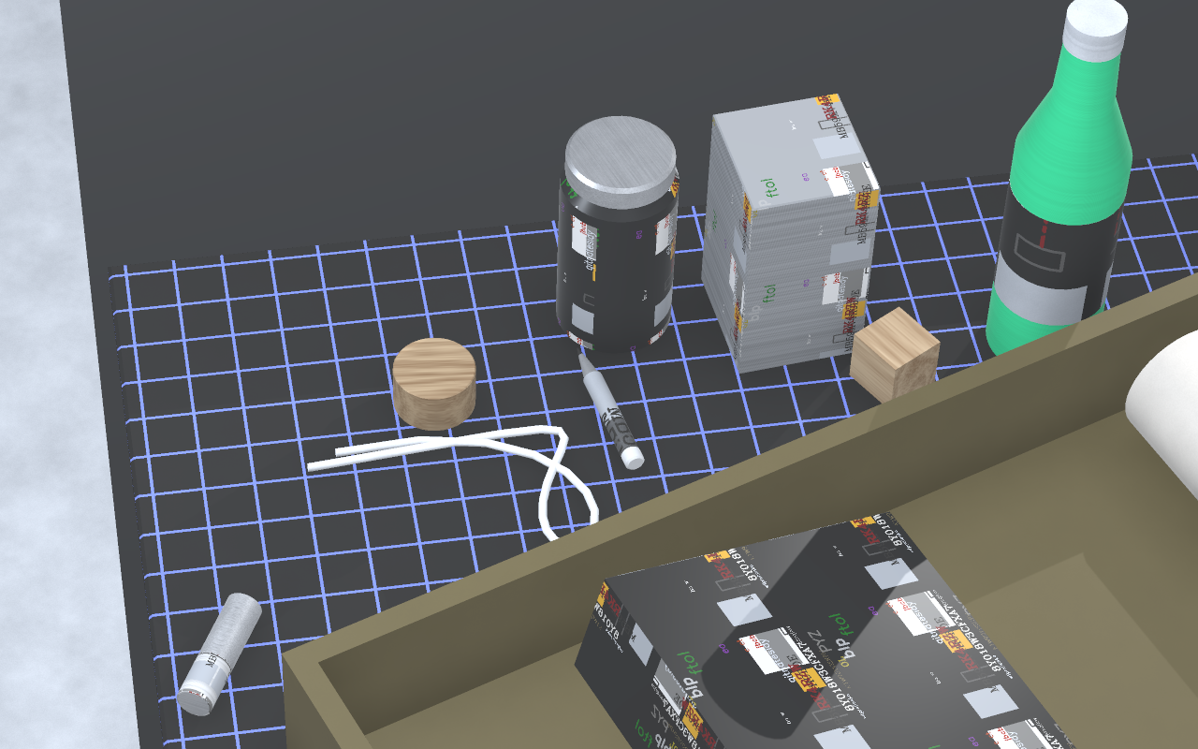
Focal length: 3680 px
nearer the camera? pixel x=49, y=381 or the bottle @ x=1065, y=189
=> bottle @ x=1065, y=189
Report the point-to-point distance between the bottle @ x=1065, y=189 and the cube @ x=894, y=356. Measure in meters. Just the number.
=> 0.13
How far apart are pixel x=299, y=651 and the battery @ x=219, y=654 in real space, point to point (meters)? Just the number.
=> 0.08
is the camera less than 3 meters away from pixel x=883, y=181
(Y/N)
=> Y
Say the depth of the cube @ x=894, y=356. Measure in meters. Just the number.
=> 1.92
